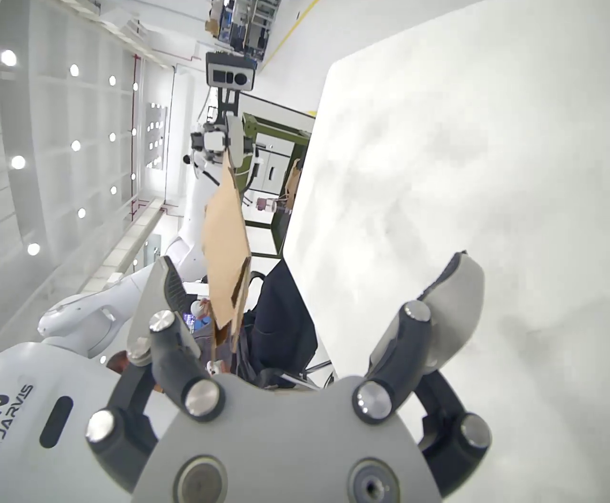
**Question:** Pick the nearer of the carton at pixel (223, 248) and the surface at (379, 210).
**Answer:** The carton at pixel (223, 248).

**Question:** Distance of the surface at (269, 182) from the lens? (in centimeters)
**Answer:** 159.1 centimeters.

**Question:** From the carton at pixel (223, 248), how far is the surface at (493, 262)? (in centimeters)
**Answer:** 26.3 centimeters.

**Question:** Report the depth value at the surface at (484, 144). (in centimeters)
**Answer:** 22.0 centimeters.

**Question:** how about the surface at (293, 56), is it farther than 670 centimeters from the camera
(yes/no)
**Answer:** No.

